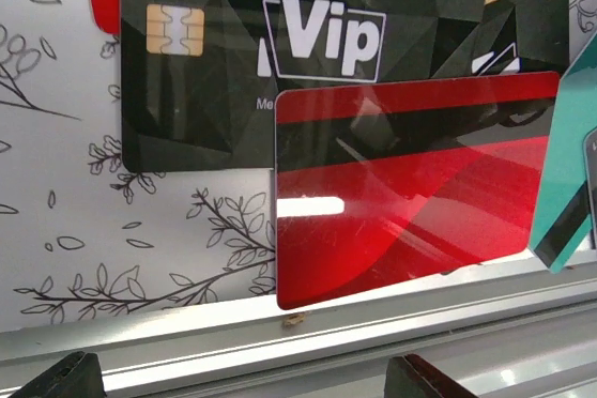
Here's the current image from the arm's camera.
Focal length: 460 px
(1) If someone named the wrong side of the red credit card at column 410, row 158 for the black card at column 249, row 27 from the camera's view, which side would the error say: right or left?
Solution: right
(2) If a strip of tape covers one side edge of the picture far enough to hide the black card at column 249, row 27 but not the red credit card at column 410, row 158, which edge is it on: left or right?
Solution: left
